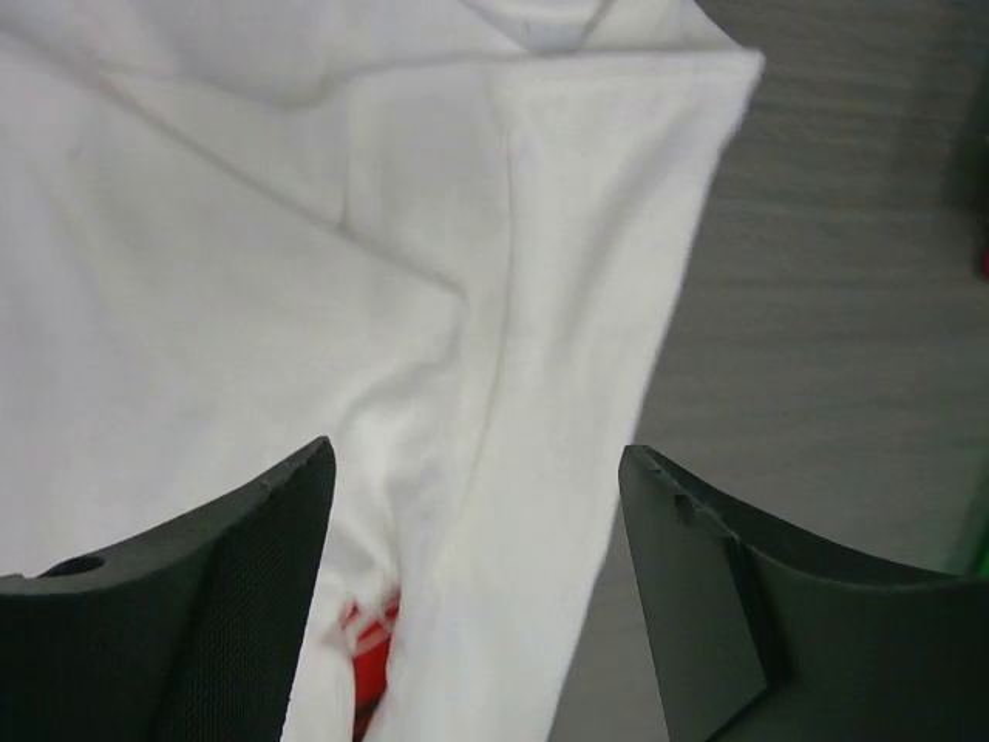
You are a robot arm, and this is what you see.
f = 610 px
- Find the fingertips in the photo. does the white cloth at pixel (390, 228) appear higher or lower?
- The white cloth at pixel (390, 228) is higher in the photo.
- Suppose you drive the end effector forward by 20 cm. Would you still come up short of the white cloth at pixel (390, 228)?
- no
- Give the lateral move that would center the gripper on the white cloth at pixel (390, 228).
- Looks like 3.4 cm left.
